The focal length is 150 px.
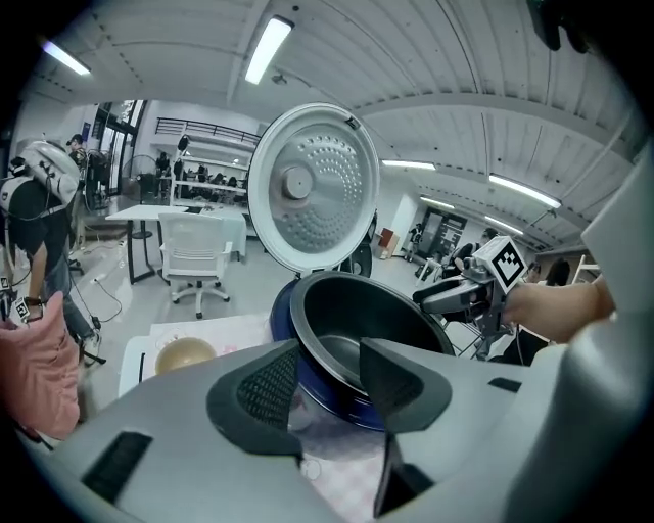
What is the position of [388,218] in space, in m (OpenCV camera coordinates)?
(2.014, -1.502, 4.670)

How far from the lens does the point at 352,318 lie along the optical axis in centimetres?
22.5

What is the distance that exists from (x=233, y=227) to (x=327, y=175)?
6.817 ft

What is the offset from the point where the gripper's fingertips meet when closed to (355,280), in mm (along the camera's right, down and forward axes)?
(34, -30, 111)

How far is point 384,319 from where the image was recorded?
0.226m

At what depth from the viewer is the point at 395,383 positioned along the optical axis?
6.0cm

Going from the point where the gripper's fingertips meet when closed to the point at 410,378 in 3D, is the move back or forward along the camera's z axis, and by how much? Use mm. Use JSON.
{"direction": "back", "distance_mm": 57}

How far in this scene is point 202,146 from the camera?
2.010m

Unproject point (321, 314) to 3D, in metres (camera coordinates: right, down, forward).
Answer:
(-0.006, 0.066, 0.201)

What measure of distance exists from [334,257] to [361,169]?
0.598 ft

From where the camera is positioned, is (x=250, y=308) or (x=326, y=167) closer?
(x=326, y=167)

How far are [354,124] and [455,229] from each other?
20.724 ft

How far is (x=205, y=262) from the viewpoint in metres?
1.014

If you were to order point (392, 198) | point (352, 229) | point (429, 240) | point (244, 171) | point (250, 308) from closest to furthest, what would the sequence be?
point (352, 229)
point (250, 308)
point (244, 171)
point (392, 198)
point (429, 240)

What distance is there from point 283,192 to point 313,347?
0.596 feet

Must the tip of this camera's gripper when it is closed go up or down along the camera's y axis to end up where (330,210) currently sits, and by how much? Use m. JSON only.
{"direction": "up", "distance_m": 0.147}

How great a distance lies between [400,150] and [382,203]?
1957mm

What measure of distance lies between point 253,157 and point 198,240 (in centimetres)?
112.9

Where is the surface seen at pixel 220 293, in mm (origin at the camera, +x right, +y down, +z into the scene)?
(-1046, 288, 1345)

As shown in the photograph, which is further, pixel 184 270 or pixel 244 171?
pixel 244 171

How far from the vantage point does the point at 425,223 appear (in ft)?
16.997

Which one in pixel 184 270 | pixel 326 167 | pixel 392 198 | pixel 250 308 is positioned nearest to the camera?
pixel 326 167

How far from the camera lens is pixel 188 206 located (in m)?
2.094

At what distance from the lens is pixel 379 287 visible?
0.751ft

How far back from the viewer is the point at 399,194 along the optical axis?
14.258ft

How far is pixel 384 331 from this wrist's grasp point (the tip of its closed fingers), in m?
0.145

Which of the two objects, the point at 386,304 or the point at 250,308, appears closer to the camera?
the point at 386,304
